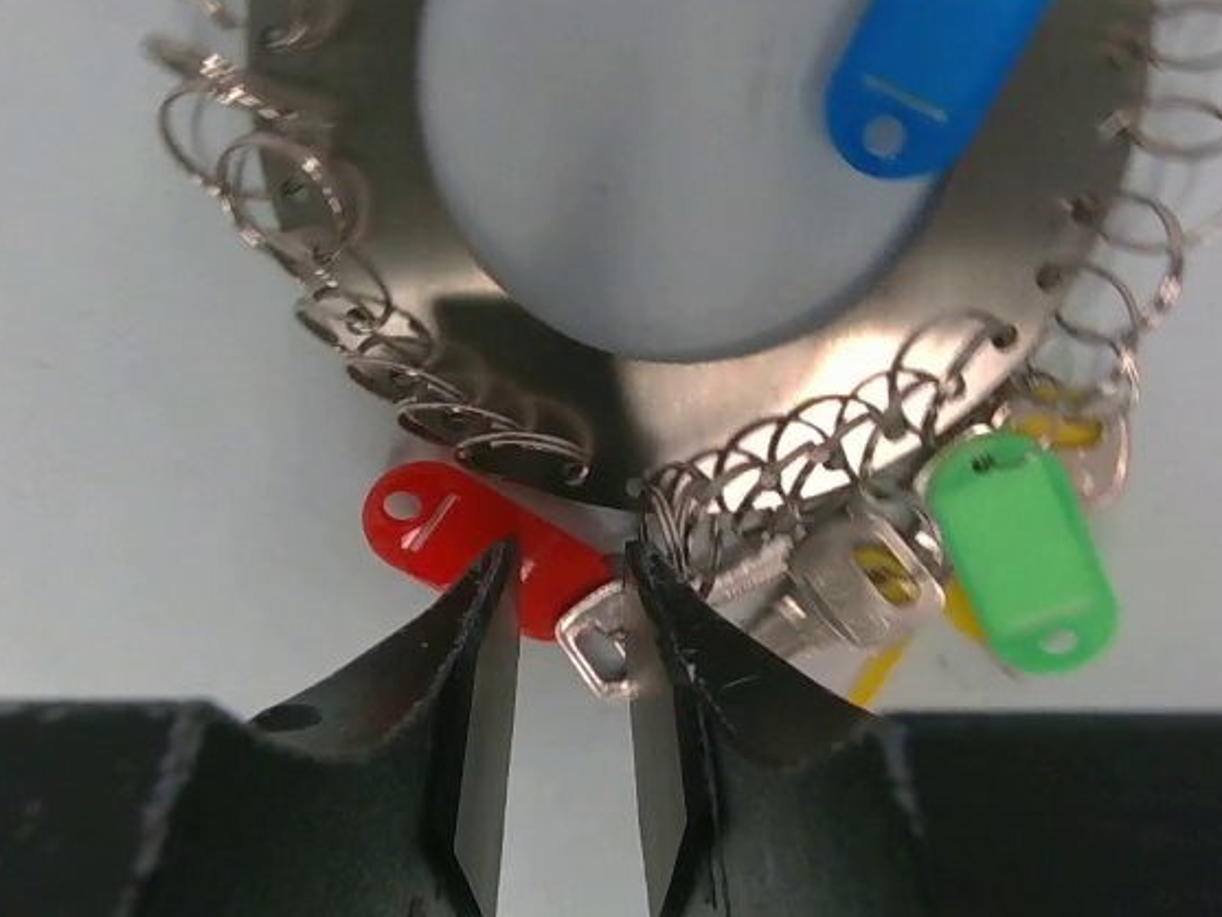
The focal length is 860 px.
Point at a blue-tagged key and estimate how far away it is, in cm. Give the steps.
Location: (955, 12)
Edges: (874, 0), (1010, 73)
Span in the image = √((1010 - 874)² + (73 - 0)²) = 154 px
Actual span ≈ 2.4 cm
Depth = focal length × actual span / span in the image = 860 × 2.4 / 154 = 13.4 cm
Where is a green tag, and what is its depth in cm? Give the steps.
Location: (1003, 503)
Edges: (958, 578), (1087, 528)
Span in the image = √((1087 - 958)² + (578 - 528)²) = 138 px
Actual span ≈ 2.4 cm
Depth = focal length × actual span / span in the image = 860 × 2.4 / 138 = 15.0 cm
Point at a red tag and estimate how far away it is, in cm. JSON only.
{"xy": [433, 516], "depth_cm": 15.0}
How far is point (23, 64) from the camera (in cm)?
13.9
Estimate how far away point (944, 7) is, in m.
0.126
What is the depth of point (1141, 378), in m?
0.146
